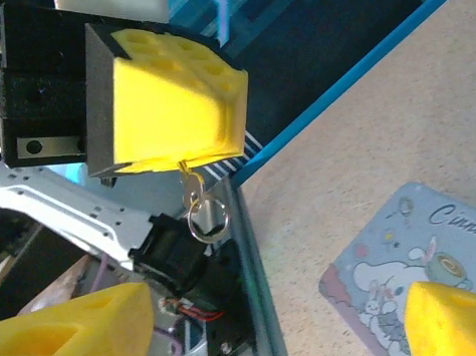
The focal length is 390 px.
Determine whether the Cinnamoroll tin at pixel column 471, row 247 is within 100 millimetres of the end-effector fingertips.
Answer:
no
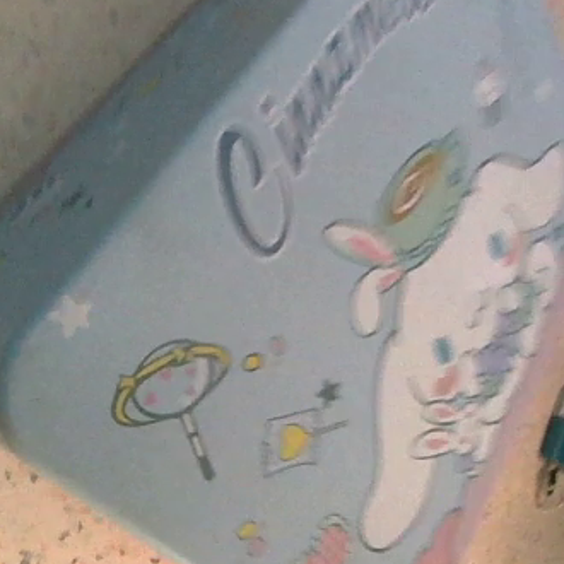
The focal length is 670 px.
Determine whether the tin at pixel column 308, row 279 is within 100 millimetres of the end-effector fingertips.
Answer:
yes
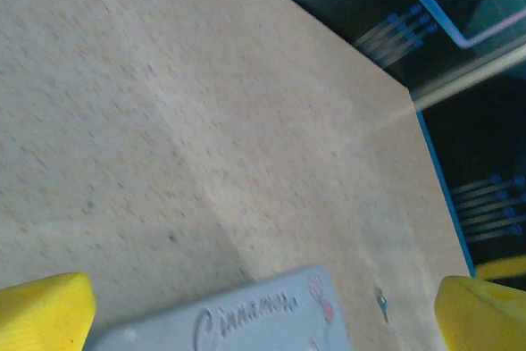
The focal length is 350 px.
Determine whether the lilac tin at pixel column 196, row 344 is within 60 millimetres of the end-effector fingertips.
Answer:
no
